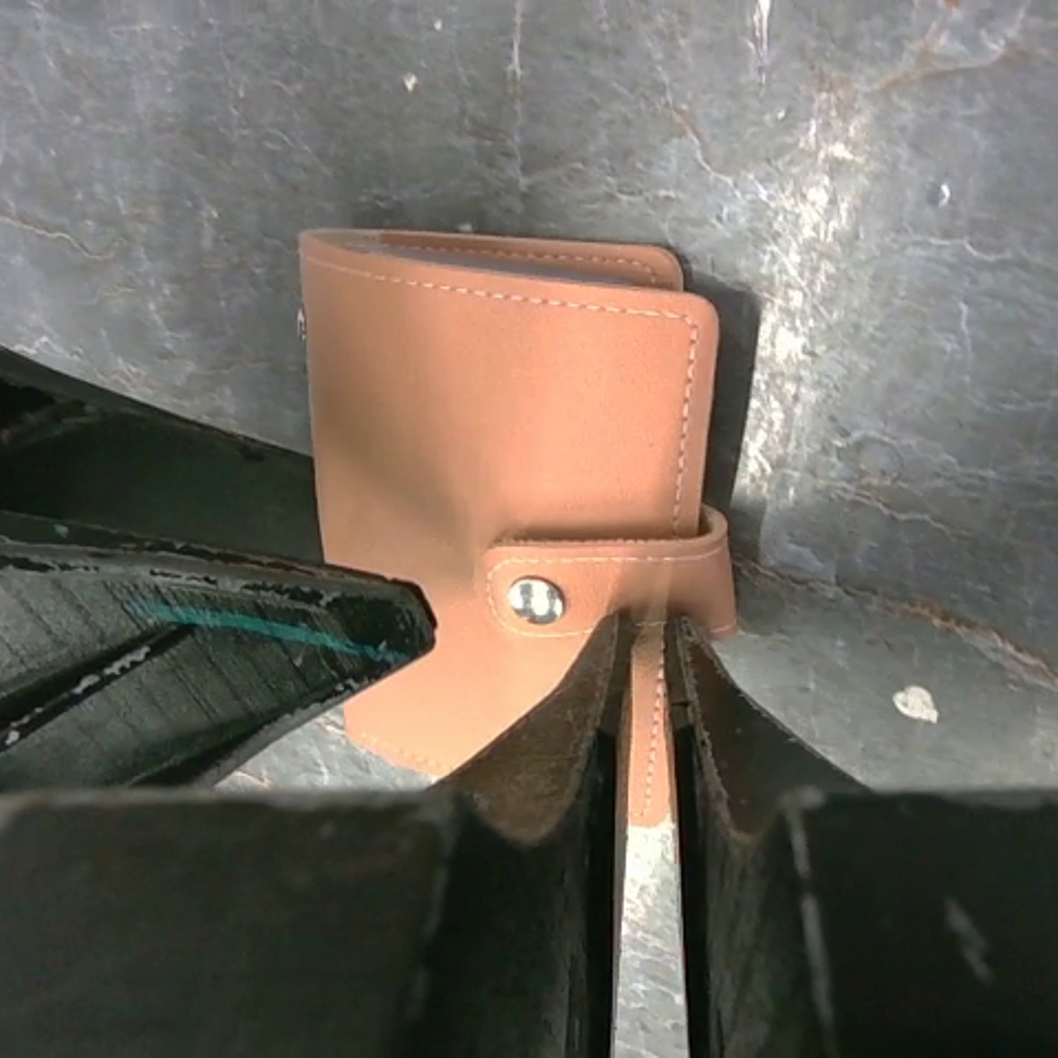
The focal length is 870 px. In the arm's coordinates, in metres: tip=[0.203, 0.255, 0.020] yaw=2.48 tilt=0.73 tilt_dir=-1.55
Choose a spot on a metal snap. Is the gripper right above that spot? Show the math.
Metal snap: pixel (536, 600)
Where the gripper would land: (674, 611)
Gap right in the picture ~ -0.015 m
Gap up in the picture ~ 0.008 m
Picture right, in the arm's axes = (cos(yaw), sin(yaw)) = (cos(2.48), sin(2.48)) = (-0.789, 0.614)
Picture up, in the arm's axes = (-sin(yaw), cos(yaw)) = (-0.614, -0.789)
Move = gap right * picture right + gap up * picture up = -0.015 * (-0.789, 0.614) + 0.008 * (-0.614, -0.789) = (0.007, -0.016) m
Target = tip + move = (0.203, 0.255) + (0.007, -0.016) = (0.210, 0.239) m
Distance to move = sqrt(0.007**2 + (-0.016)**2) = 0.017 m
Lined up (within 0.02 m)? 0.017 < 0.02, so yes
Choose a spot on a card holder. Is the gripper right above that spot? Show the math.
Card holder: pixel (512, 391)
Where the gripper would land: (674, 611)
Gap right in the picture ~ -0.017 m
Gap up in the picture ~ 0.043 m
Picture right, in the arm's axes = (cos(yaw), sin(yaw)) = (cos(2.48), sin(2.48)) = (-0.789, 0.614)
Picture up, in the arm's axes = (-sin(yaw), cos(yaw)) = (-0.614, -0.789)
Move = gap right * picture right + gap up * picture up = -0.017 * (-0.789, 0.614) + 0.043 * (-0.614, -0.789) = (-0.013, -0.044) m
Target = tip + move = (0.203, 0.255) + (-0.013, -0.044) = (0.190, 0.211) m
Distance to move = sqrt((-0.013)**2 + (-0.044)**2) = 0.046 m
Lined up (within 0.02 m)? 0.046 >= 0.02, so no
